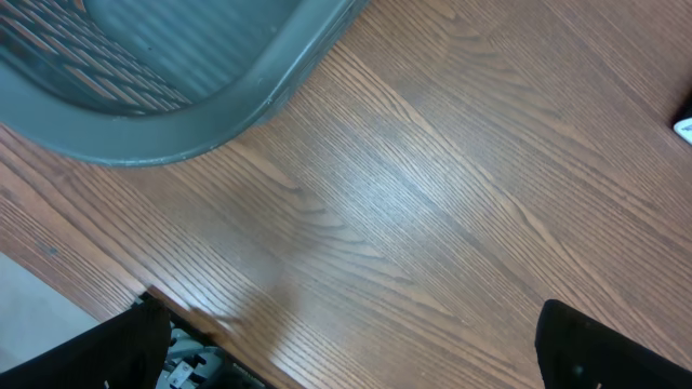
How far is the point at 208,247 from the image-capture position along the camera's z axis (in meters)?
0.407

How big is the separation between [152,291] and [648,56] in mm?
685

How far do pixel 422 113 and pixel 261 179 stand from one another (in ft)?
0.682

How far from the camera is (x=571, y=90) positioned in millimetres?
445

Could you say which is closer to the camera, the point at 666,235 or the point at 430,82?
the point at 430,82

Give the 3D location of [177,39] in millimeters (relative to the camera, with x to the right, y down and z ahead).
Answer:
(-189, -174, 388)

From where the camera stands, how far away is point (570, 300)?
458mm

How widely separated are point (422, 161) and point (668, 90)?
34.8cm

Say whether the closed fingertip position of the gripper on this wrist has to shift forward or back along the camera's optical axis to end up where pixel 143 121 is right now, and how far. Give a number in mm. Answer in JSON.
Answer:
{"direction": "forward", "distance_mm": 51}

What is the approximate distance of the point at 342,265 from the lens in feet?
1.392

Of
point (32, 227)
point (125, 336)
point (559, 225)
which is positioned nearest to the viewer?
point (125, 336)

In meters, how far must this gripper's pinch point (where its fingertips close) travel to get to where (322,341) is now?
0.363

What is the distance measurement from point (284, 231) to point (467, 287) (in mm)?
239

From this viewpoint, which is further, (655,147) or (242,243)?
(655,147)

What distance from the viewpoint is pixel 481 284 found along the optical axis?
44.4cm

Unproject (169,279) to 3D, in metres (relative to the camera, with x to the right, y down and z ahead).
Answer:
(-0.207, 0.097, 0.405)

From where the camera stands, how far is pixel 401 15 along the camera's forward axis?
41.7 centimetres

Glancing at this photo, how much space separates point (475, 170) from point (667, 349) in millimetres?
373

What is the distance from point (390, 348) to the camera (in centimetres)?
43.6

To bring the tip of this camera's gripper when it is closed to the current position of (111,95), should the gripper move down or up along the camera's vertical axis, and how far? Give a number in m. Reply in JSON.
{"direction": "up", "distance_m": 0.092}

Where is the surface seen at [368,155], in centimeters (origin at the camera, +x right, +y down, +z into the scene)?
(2.4, -4.8, 42.1)

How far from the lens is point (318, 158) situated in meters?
0.415

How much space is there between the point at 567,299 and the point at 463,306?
14.3 cm

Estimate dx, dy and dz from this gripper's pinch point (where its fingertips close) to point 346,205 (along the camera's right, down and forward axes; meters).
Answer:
(0.000, -0.021, 0.326)

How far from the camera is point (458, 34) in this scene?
426mm

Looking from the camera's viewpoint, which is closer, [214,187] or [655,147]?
[214,187]

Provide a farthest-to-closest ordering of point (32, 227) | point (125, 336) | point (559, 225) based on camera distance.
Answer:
point (559, 225) → point (32, 227) → point (125, 336)
